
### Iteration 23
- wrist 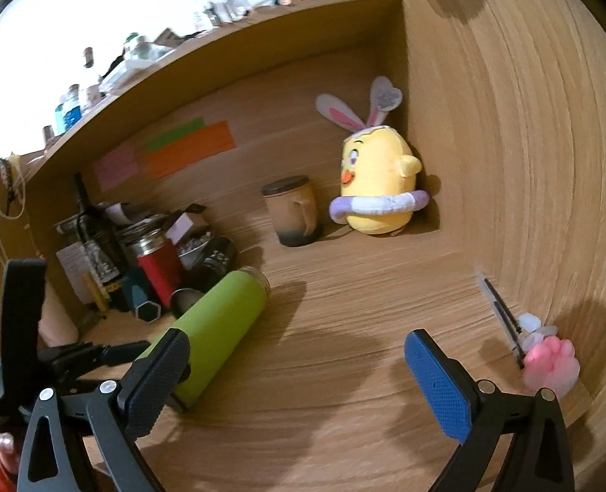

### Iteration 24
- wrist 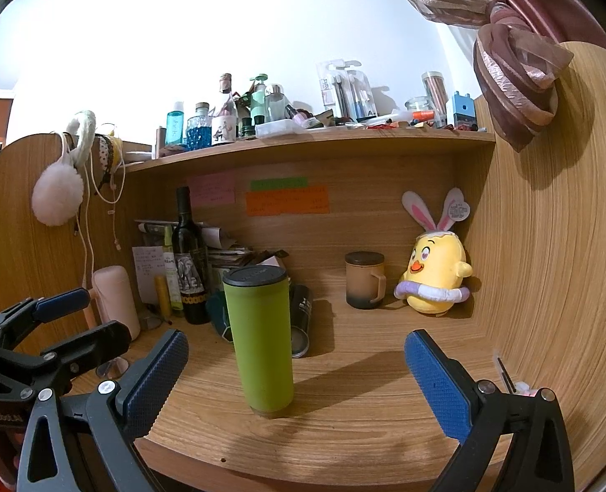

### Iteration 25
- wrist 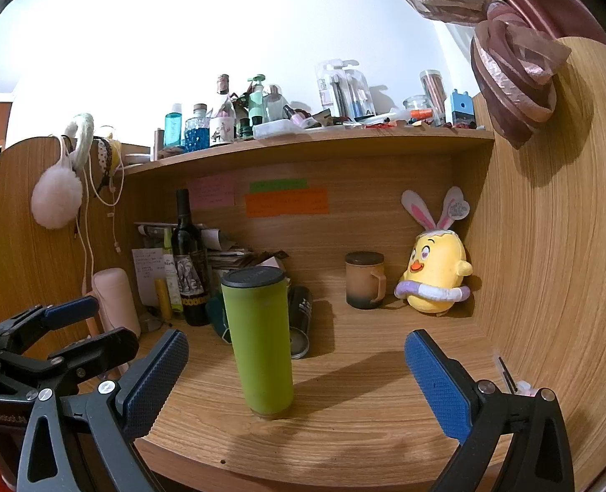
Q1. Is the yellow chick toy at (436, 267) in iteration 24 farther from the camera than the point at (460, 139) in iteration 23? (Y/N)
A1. Y.

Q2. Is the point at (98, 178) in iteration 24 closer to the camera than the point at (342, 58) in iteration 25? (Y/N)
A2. Y.

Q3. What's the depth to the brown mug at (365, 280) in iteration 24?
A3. 54.1 centimetres.

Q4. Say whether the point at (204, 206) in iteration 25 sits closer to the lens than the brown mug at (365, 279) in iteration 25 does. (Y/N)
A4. N.

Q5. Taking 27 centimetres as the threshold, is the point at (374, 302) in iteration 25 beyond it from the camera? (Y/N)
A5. Y.

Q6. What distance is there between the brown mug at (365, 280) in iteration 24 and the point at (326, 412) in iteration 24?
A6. 32.1 centimetres.

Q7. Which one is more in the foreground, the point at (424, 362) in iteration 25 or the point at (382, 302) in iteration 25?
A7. The point at (424, 362) in iteration 25.

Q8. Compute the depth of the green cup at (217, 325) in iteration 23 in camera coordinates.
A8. 22.8 centimetres.

